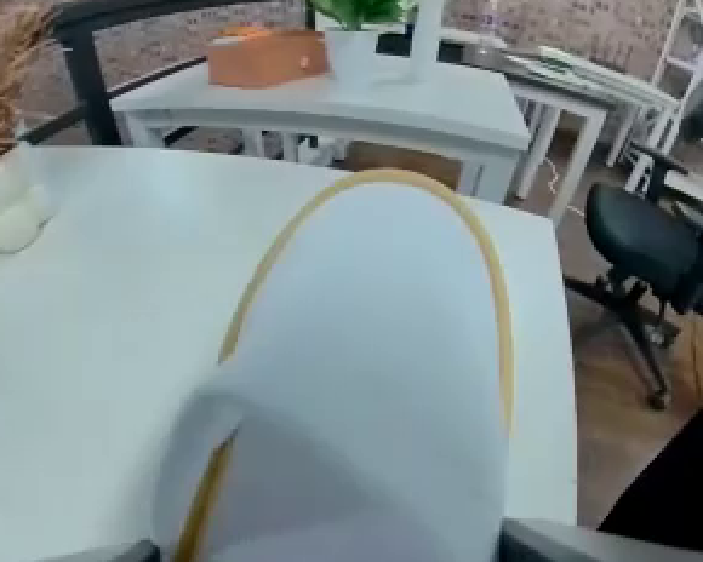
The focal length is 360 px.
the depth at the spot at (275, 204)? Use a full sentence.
The depth of the spot at (275, 204) is 0.332 metres.
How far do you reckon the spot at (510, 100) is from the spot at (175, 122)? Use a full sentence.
The estimated distance from the spot at (175, 122) to the spot at (510, 100) is 0.712 metres.
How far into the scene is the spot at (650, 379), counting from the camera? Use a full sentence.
The distance between the lens and the spot at (650, 379) is 1.207 metres.
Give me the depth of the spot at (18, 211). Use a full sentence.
From the viewpoint of this photo, the spot at (18, 211) is 0.275 metres away.
